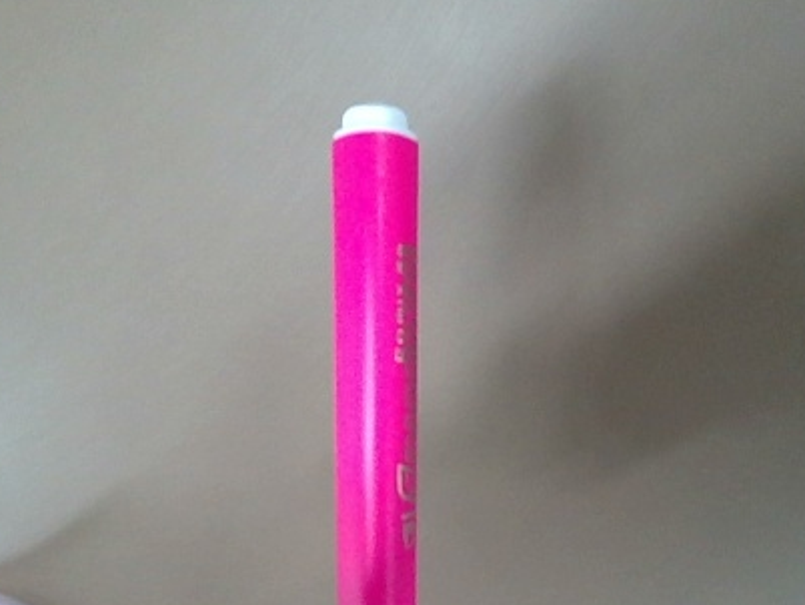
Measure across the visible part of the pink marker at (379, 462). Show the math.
Physical size ≈ 1.3 cm
Edges: (337, 462), (415, 462)
Apparent size = 415 - 337 = 78 px
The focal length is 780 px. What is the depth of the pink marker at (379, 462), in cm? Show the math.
Distance = focal length · physical size / apparent size = 780 · 1.3 / 78 = 13.0 cm
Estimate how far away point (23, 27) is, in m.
0.233
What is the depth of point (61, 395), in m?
0.291
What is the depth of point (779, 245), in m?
0.222
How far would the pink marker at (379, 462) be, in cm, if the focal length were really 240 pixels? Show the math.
Distance = focal length · physical size / apparent size = 240 · 1.3 / 78 = 4.0 cm
